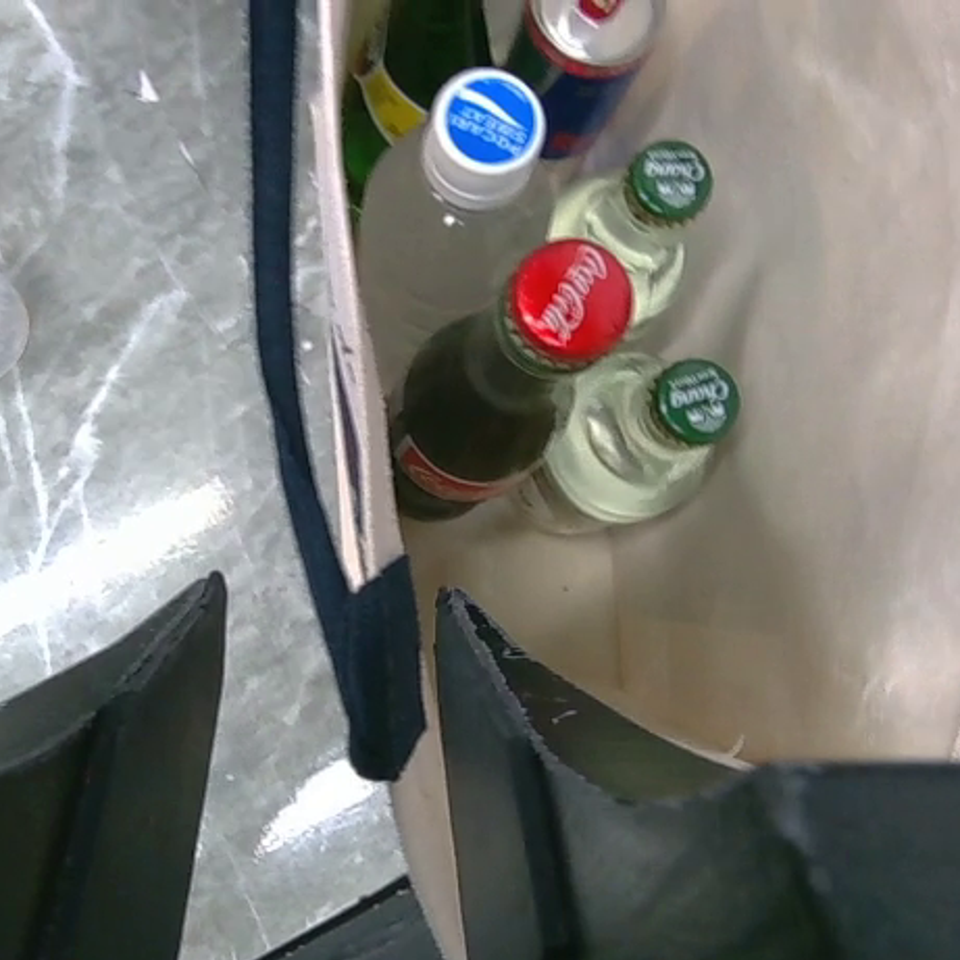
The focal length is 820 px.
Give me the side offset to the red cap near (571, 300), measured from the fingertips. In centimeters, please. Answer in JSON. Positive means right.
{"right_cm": 4.9}

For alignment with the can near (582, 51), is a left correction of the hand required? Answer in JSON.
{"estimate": false}

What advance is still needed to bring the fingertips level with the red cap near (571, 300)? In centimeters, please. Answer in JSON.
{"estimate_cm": 6.1}

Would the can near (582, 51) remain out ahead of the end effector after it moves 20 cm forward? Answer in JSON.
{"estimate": true}

